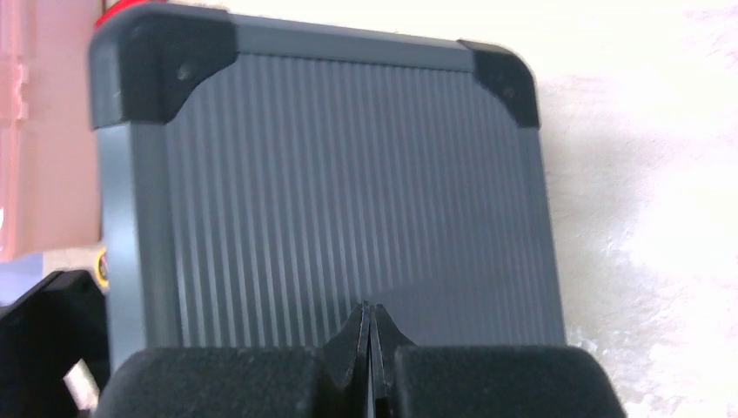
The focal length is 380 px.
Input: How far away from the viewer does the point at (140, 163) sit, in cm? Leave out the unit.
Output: 12.4
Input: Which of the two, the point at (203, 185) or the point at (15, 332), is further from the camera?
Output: point at (15, 332)
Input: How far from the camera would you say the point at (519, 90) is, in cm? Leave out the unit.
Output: 20.6
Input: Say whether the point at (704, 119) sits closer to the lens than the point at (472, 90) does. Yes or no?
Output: no
